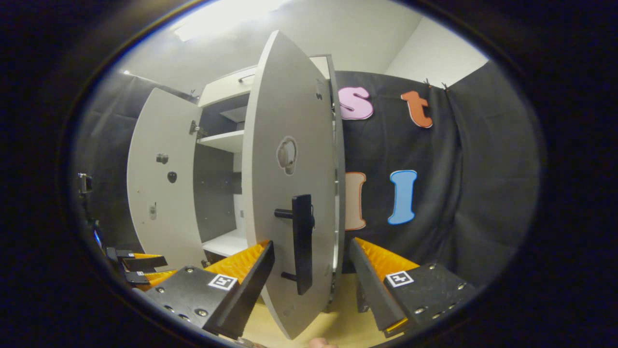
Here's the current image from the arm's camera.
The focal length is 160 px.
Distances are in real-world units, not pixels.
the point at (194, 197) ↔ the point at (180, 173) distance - 117 millimetres
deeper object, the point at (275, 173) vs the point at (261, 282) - The point at (275, 173)
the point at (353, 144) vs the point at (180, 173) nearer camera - The point at (180, 173)
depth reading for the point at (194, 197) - 428 millimetres
